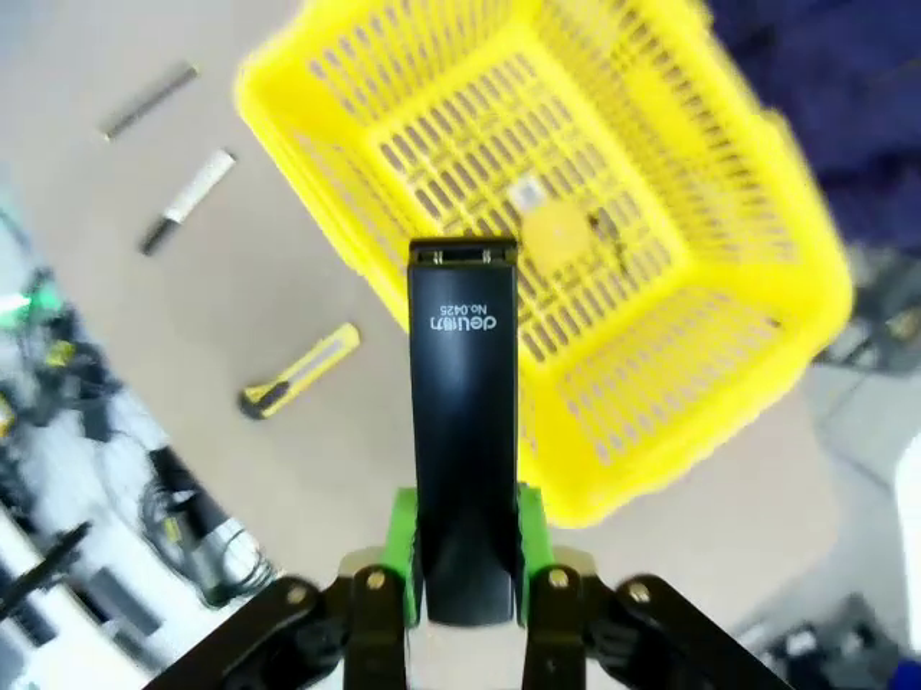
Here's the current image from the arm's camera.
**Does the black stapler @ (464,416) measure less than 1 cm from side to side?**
No.

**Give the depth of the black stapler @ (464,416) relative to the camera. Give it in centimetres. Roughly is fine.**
About 12 cm.

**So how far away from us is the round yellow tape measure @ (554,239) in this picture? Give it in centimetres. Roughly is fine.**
About 44 cm.

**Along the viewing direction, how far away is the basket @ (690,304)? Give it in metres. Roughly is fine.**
About 0.42 m.

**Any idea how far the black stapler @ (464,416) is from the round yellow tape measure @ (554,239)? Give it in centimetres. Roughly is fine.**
About 35 cm.

